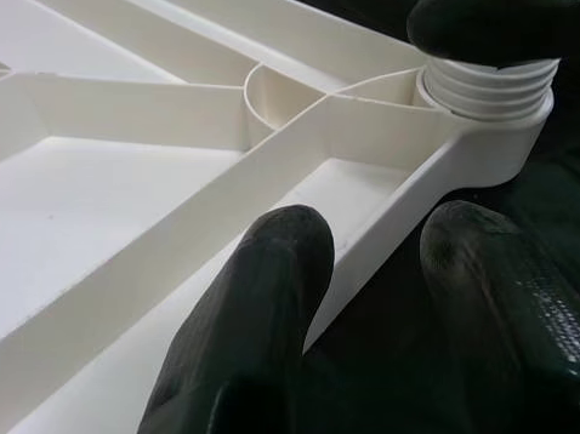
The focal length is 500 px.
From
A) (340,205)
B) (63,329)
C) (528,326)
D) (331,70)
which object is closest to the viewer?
(528,326)

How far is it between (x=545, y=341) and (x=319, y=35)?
179 mm

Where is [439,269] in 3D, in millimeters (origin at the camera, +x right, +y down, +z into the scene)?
(27, 9, 85)

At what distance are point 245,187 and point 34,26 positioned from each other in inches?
7.45

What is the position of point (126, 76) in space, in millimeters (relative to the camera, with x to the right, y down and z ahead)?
(-75, -65, 231)

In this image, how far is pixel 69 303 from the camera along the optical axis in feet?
0.42

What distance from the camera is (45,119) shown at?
0.20 meters

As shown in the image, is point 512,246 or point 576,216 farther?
point 576,216

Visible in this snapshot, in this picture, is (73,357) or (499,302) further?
(73,357)

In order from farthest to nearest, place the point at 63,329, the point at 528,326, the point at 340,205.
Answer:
1. the point at 340,205
2. the point at 63,329
3. the point at 528,326

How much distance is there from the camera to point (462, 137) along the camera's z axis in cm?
15.8

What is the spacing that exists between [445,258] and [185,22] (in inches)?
8.14

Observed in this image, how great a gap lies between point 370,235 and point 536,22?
0.07 metres

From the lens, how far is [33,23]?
0.895 ft

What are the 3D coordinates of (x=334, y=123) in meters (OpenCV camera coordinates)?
(0.017, -0.035, 0.181)

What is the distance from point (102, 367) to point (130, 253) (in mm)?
31

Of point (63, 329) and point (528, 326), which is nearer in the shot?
point (528, 326)

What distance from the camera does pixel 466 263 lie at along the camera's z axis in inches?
2.88

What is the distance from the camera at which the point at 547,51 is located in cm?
11.8

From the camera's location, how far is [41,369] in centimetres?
12.6

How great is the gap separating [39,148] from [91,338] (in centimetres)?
9.8

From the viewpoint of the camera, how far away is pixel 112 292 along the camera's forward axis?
0.14 meters

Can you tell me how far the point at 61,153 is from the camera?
0.20m
